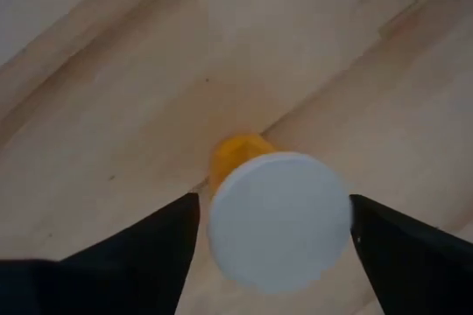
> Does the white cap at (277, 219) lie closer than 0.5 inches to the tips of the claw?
no
